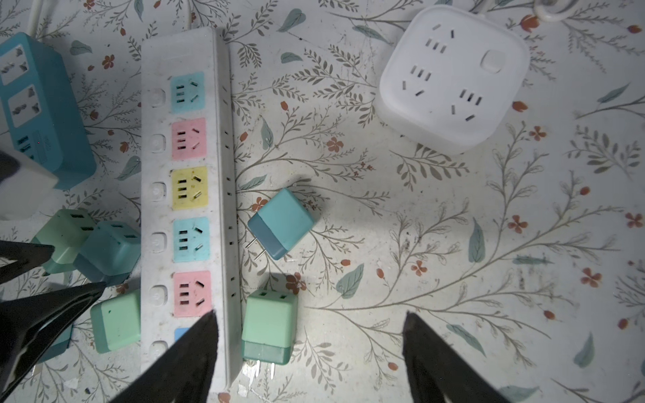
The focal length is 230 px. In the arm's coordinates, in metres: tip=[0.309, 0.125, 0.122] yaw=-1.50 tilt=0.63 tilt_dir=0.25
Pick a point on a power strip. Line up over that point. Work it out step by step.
Power strip: at (185, 45)
Going straight down, the gripper lands at: (325, 275)
Gap right in the picture ≈ -0.127 m
Gap up in the picture ≈ 0.201 m
Picture right, in the arm's axes = (cos(yaw), sin(yaw)) = (cos(-1.50), sin(-1.50)) = (0.071, -0.997)
Picture up, in the arm's axes = (-sin(yaw), cos(yaw)) = (0.997, 0.071)
Move = gap right · picture right + gap up · picture up = -0.127 · (0.071, -0.997) + 0.201 · (0.997, 0.071) = (0.191, 0.141) m
New position = tip + move = (0.309, 0.125) + (0.191, 0.141) = (0.500, 0.266) m
Distance to move = √(0.191² + 0.141²) = 0.237 m
Lined up to begin with (within 0.02 m)? 0.237 ≥ 0.02, so no
